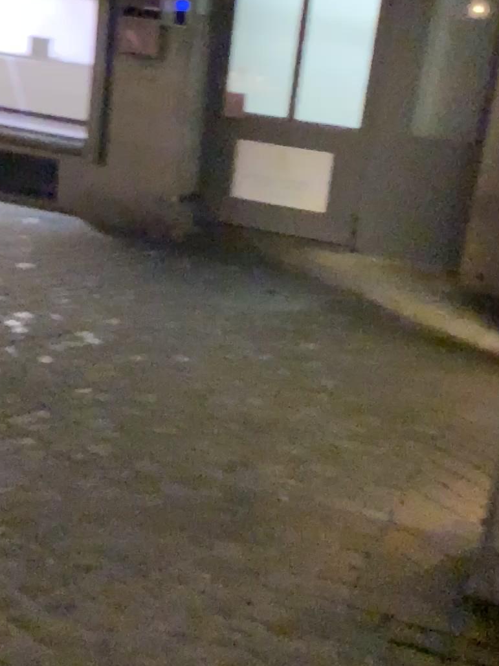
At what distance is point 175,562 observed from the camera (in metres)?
2.78

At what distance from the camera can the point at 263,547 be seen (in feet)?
9.53

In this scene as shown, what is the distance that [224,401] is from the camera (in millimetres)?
4095

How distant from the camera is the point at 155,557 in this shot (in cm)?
280

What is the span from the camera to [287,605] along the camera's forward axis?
2609mm

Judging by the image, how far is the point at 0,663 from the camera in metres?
2.27

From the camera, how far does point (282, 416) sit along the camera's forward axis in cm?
398

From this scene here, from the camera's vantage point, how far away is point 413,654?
2442mm

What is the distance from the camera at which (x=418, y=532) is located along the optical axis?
3.08 m
